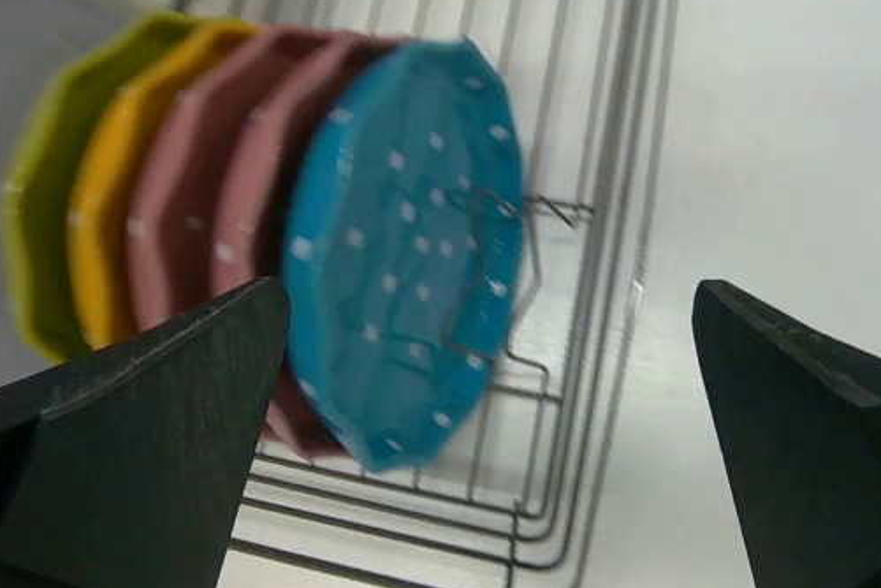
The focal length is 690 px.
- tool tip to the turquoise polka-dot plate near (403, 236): 15.8 centimetres.
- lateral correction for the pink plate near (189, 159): Left.
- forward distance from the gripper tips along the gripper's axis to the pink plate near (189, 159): 9.1 centimetres.
